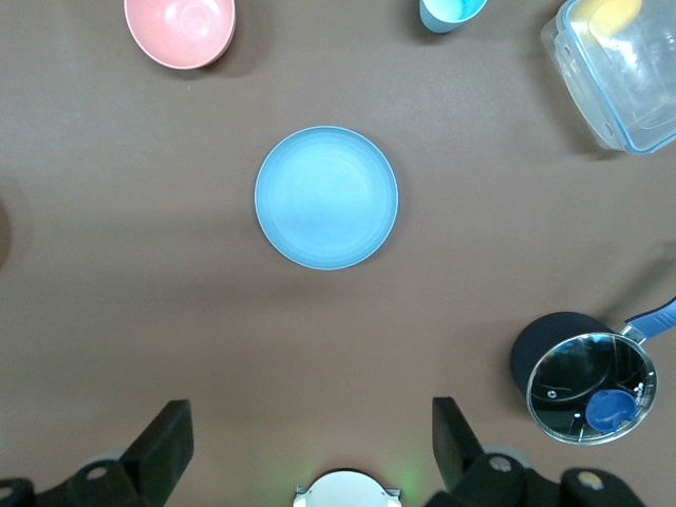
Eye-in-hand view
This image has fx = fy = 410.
From the lens, the point at [299, 187] is about 58.8 cm away.
The range from the camera to the point at [534, 169] is 56.6 cm.
In this image, the depth of the point at [477, 70] is roughly 54.1 cm.
The range from the camera to the point at [464, 174] is 57.4 cm.
